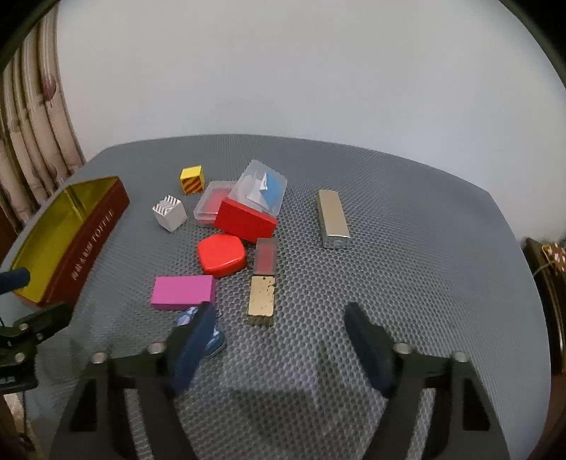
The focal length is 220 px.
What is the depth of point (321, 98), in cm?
36.9
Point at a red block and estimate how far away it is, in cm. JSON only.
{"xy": [240, 221], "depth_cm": 23.3}
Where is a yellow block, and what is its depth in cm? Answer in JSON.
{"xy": [191, 178], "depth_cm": 30.5}
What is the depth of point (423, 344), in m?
0.168
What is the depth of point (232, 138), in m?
0.478
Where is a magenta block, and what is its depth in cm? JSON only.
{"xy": [173, 293], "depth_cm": 19.4}
